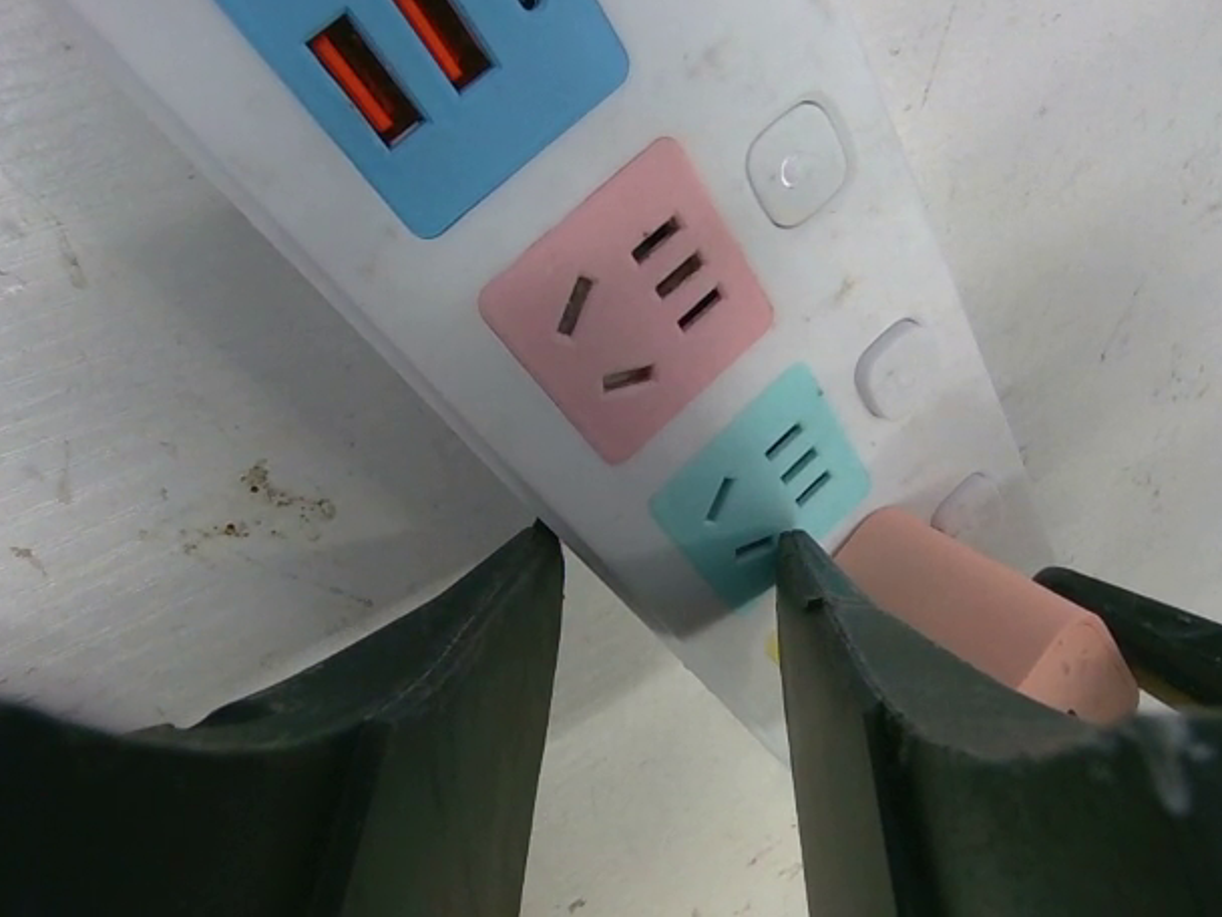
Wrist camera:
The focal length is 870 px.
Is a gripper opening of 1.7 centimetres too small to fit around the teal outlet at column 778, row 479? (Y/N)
Y
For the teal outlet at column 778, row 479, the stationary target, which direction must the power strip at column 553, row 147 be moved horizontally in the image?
right
